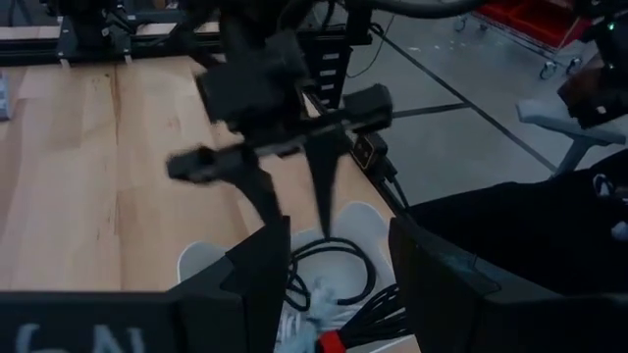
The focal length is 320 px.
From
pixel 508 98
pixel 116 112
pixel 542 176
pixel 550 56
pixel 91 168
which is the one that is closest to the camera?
pixel 91 168

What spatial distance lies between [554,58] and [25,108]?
178.45 inches

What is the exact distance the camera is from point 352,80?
8.948 feet

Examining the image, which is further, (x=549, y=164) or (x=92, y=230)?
(x=549, y=164)

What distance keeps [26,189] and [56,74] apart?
1.008ft

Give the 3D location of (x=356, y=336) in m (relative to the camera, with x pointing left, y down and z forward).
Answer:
(-0.034, 0.133, 0.267)

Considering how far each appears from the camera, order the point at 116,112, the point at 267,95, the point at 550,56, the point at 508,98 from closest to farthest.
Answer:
the point at 267,95
the point at 116,112
the point at 508,98
the point at 550,56

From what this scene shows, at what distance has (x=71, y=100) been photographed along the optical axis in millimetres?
536

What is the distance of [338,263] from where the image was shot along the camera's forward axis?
37.2 cm

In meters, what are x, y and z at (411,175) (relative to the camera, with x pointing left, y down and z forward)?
(-0.575, -0.028, 1.917)

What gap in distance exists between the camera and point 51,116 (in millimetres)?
501

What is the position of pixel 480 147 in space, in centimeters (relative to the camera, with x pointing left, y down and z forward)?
(-116.1, -22.8, 224.0)

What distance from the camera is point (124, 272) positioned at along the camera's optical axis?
13.19 inches

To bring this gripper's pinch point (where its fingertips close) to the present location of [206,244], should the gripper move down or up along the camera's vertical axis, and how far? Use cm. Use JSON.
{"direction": "down", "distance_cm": 3.8}

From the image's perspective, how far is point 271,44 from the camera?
0.199m

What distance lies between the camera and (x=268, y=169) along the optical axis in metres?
0.475

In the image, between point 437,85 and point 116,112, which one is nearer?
point 116,112

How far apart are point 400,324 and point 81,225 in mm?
367

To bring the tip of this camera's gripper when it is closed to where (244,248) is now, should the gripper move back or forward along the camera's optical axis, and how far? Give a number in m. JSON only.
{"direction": "back", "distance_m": 0.031}

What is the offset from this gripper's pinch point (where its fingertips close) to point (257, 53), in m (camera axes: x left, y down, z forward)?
(0.046, -0.097, 0.087)

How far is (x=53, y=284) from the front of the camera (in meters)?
0.316

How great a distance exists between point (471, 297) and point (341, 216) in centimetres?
29.2

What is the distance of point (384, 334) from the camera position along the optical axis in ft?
0.882

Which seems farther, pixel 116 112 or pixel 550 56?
pixel 550 56

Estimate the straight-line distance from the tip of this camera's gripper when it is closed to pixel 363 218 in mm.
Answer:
242

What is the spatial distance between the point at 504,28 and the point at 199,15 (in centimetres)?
455.3

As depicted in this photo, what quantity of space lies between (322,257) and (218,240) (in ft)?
0.410
